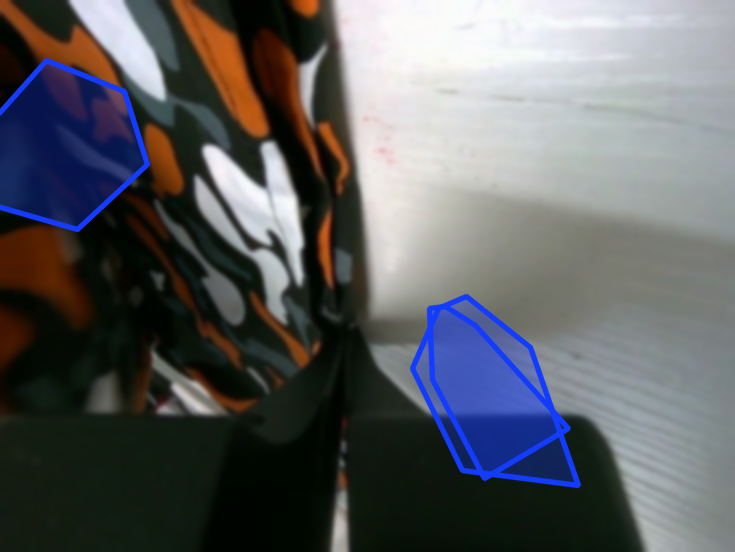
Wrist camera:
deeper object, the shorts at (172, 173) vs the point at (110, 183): point at (110, 183)
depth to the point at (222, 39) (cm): 8.1
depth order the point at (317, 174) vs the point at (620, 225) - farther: point at (317, 174)
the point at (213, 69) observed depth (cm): 8.9
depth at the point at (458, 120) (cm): 7.3
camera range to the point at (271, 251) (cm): 12.7
